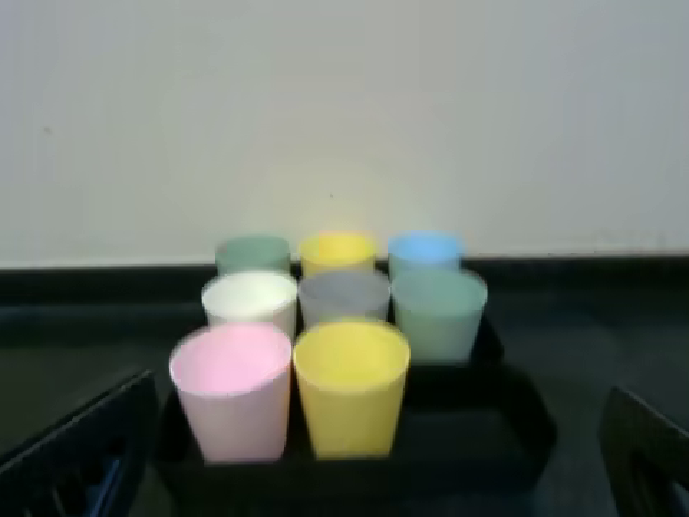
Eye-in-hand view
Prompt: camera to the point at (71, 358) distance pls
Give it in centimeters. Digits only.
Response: 47.1

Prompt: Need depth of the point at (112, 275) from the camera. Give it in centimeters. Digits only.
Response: 55.9

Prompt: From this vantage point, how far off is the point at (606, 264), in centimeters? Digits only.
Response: 53.8

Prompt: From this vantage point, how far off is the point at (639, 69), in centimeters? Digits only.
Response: 45.8

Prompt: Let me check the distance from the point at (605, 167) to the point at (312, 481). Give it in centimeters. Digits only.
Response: 43.2

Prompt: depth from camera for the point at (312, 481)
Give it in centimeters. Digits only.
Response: 29.8

